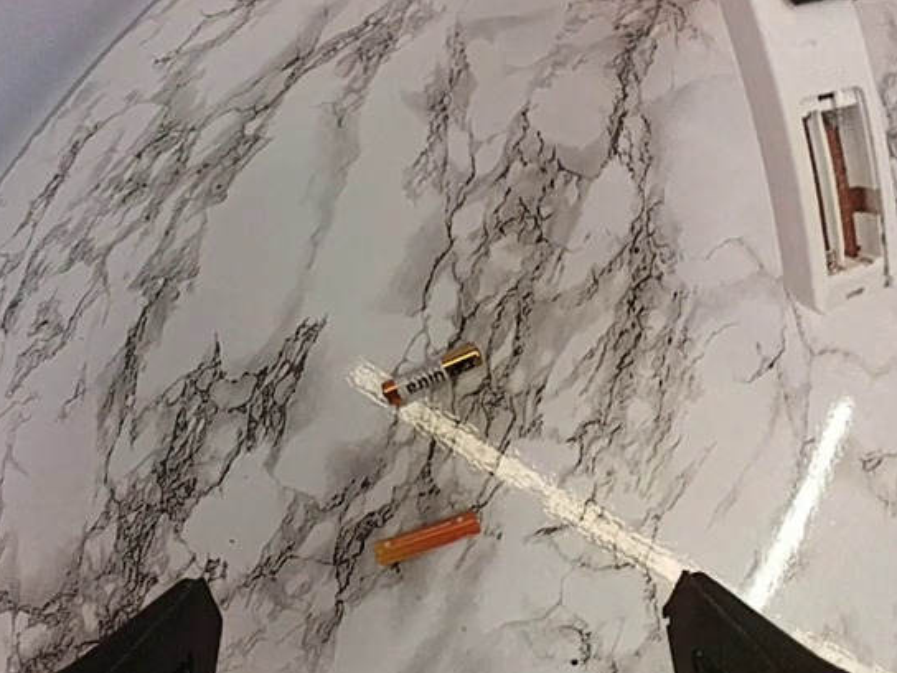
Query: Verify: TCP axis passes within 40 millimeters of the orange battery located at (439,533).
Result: no
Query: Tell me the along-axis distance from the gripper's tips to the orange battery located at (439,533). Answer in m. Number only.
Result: 0.094
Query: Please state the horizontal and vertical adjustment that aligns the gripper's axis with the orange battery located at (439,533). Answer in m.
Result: 0.001 left, 0.073 down
